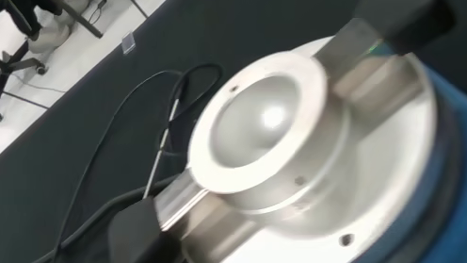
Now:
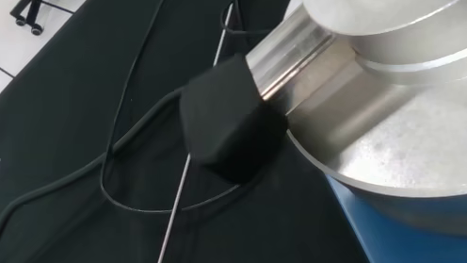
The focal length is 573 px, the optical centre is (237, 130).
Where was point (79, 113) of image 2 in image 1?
[34, 213]
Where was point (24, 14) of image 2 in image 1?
out of view
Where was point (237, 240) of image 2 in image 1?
out of view
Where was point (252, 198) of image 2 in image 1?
out of view
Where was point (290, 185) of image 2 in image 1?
out of view
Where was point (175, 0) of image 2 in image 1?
[123, 119]
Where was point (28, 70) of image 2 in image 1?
out of view
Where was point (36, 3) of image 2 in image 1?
out of view
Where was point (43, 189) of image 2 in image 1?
out of view
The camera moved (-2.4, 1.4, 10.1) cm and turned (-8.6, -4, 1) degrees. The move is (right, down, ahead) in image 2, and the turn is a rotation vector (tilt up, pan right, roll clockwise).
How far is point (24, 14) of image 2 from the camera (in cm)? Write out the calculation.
In image 1: out of view, so can't triangulate
Depth by eye ≈ 330.2 cm
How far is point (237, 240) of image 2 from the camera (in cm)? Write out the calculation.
In image 1: out of view, so can't triangulate
Depth by eye ≈ 31.9 cm
